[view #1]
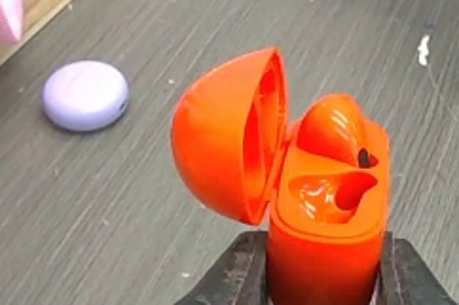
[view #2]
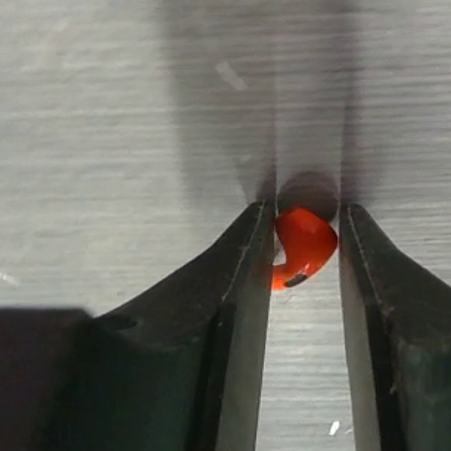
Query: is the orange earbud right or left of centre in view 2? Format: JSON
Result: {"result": "right"}
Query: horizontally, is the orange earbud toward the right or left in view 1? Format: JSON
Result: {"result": "right"}
